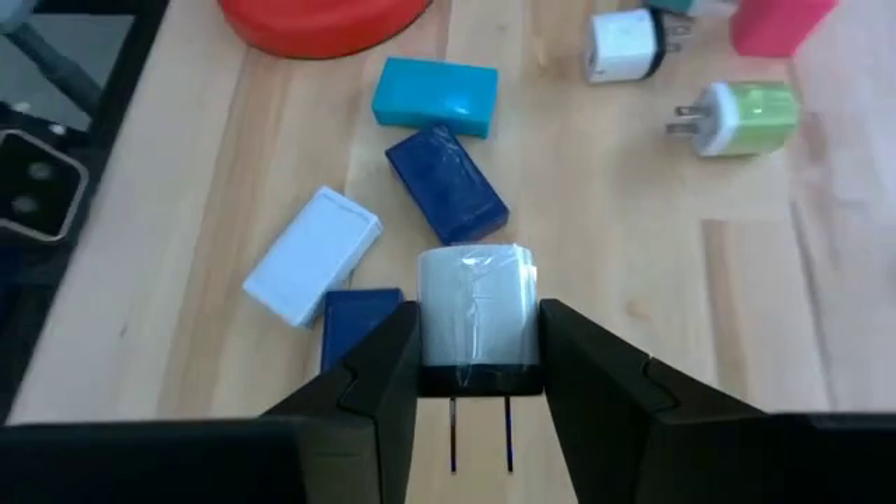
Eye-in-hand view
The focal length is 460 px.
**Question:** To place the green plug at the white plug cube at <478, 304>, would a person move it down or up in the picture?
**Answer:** down

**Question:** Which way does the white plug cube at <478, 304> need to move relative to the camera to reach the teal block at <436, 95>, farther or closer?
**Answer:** farther

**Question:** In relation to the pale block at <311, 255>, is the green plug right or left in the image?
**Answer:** right

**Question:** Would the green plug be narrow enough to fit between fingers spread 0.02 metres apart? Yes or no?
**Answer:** No.

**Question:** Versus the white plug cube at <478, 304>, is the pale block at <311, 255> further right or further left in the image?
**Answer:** left

